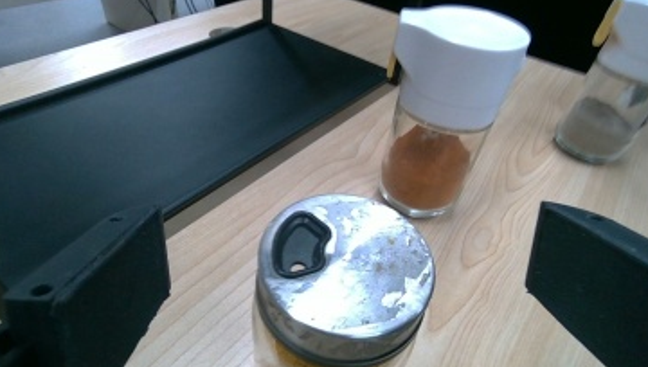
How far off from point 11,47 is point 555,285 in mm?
2360

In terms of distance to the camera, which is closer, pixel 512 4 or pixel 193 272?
pixel 193 272

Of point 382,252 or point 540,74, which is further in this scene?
point 540,74

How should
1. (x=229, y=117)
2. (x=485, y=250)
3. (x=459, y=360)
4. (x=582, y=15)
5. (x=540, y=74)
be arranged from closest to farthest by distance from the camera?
1. (x=459, y=360)
2. (x=485, y=250)
3. (x=229, y=117)
4. (x=540, y=74)
5. (x=582, y=15)

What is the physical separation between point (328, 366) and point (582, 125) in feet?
1.384

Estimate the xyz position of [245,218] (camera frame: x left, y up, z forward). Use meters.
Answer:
(0.067, -0.030, 0.332)

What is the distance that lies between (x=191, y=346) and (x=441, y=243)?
213 millimetres

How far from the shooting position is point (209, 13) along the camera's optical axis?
673 mm

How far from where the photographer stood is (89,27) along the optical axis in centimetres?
202.5

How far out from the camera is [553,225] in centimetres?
9.1

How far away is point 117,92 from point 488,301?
43.3cm

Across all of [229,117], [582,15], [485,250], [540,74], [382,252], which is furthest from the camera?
[582,15]

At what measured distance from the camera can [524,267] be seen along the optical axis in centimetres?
32.6

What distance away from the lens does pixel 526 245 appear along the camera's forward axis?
345mm

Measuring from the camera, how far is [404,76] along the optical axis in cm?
31.0

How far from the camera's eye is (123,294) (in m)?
0.071

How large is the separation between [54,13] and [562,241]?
8.898ft

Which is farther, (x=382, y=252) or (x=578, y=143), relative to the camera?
(x=578, y=143)

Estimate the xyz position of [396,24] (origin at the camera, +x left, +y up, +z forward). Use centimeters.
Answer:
(-13.2, 29.2, 73.2)

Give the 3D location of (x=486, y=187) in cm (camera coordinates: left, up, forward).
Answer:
(-16.3, -0.5, 40.0)

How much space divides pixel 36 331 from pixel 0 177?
1.167 feet

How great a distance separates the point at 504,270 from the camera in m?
0.321

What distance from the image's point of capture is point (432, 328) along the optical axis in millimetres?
274
